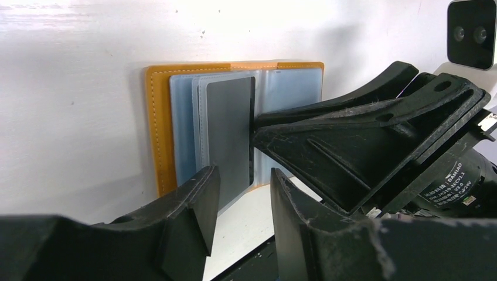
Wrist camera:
[request] Relative to my gripper, is the wallet seen at (207, 98) on the left or the right?
Options: left | right
[reply] left
[request] How far is the wallet seen at (207, 98) beyond where the jaws currently end, along the gripper axis?
Options: 5.2 centimetres | 3.4 centimetres
[reply] 3.4 centimetres
